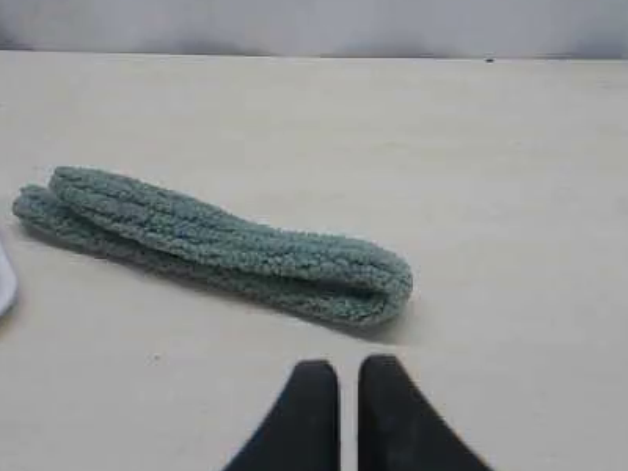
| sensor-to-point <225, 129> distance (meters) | 0.59 |
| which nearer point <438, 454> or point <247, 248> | point <438, 454> |
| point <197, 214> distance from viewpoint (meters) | 0.43 |
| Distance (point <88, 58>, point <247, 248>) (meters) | 0.37 |
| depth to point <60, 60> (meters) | 0.70 |
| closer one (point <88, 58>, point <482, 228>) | point <482, 228> |
